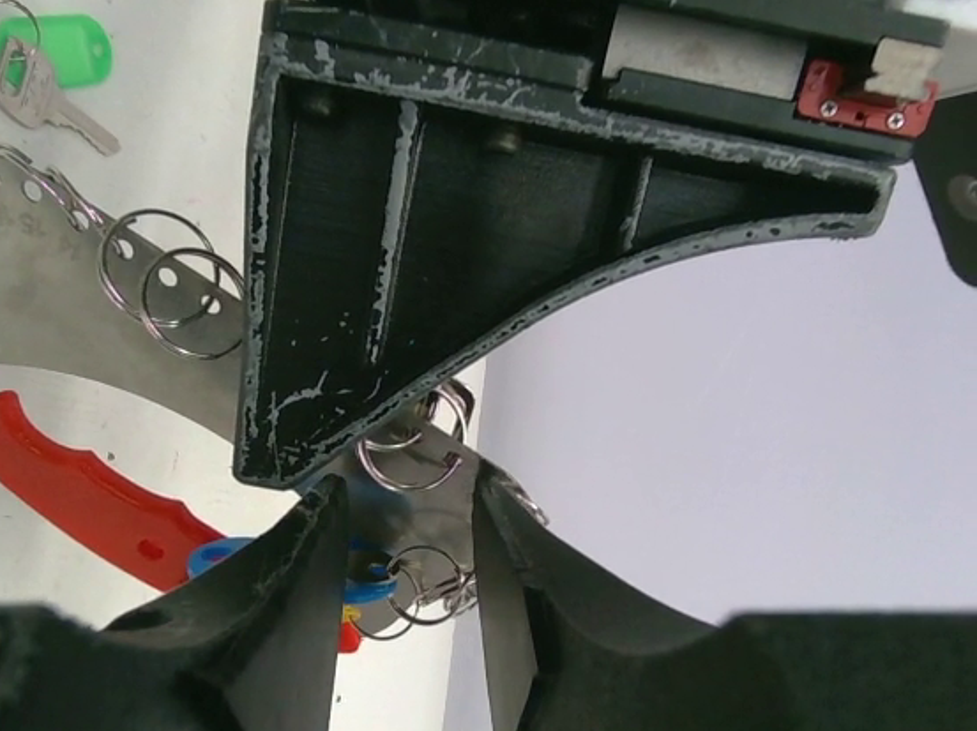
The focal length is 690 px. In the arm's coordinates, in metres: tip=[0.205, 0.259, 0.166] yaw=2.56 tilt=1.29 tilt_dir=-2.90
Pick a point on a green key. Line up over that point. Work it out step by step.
Green key: at (75, 45)
Going straight down, the gripper lands at: (411, 488)
Error right in the picture ≈ 0.048 m, ignoring height (the point only appears left of the landing spot because of the viewpoint)
Error up in the picture ≈ 0.134 m
Picture right, in the arm's axes = (cos(yaw), sin(yaw)) = (cos(2.56), sin(2.56)) = (-0.836, 0.549)
Picture up, in the arm's axes = (-sin(yaw), cos(yaw)) = (-0.549, -0.836)
Move = error right * picture right + error up * picture up = 0.048 * (-0.836, 0.549) + 0.134 * (-0.549, -0.836) = (-0.114, -0.086) m
Goal = tip + move = (0.205, 0.259) + (-0.114, -0.086) = (0.091, 0.173) m
Length of the move = sqrt((-0.114)^2 + (-0.086)^2) = 0.143 m
Lined up before moving (within 0.02 m)? 0.143 >= 0.02, so no
